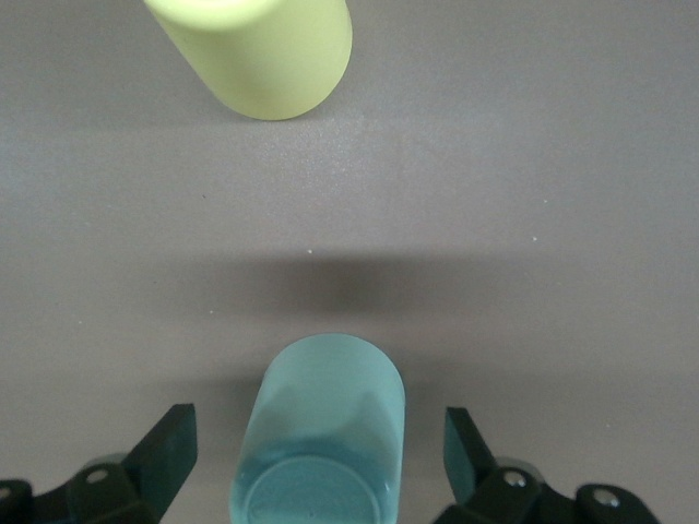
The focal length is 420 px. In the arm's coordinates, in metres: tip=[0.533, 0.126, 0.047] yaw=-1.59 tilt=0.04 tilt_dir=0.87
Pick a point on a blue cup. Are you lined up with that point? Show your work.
Blue cup: pixel (321, 455)
Where the gripper would land: (324, 417)
Gap right in the picture ≈ 0.003 m
Gap up in the picture ≈ 0.005 m, ignoring height (the point only appears below the landing spot because of the viewpoint)
Picture right, in the arm's axes = (cos(yaw), sin(yaw)) = (cos(-1.59), sin(-1.59)) = (-0.019, -1.000)
Picture up, in the arm's axes = (-sin(yaw), cos(yaw)) = (1.000, -0.019)
Move = gap right · picture right + gap up · picture up = 0.003 · (-0.019, -1.000) + 0.005 · (1.000, -0.019) = (0.005, -0.003) m
Goal = tip + move = (0.533, 0.126) + (0.005, -0.003) = (0.538, 0.123) m
Length of the move = √(0.005² + (-0.003)²) = 0.006 m
Lined up (within 0.02 m)? 0.006 < 0.02, so yes
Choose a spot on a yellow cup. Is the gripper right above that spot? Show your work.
Yellow cup: pixel (270, 57)
Where the gripper would land: (324, 417)
Gap right in the picture ≈ -0.016 m
Gap up in the picture ≈ 0.131 m
Picture right, in the arm's axes = (cos(yaw), sin(yaw)) = (cos(-1.59), sin(-1.59)) = (-0.019, -1.000)
Picture up, in the arm's axes = (-sin(yaw), cos(yaw)) = (1.000, -0.019)
Move = gap right · picture right + gap up · picture up = -0.016 · (-0.019, -1.000) + 0.131 · (1.000, -0.019) = (0.131, 0.014) m
Goal = tip + move = (0.533, 0.126) + (0.131, 0.014) = (0.664, 0.140) m
Length of the move = √(0.131² + 0.014²) = 0.132 m
Lined up (within 0.02 m)? 0.132 ≥ 0.02, so no
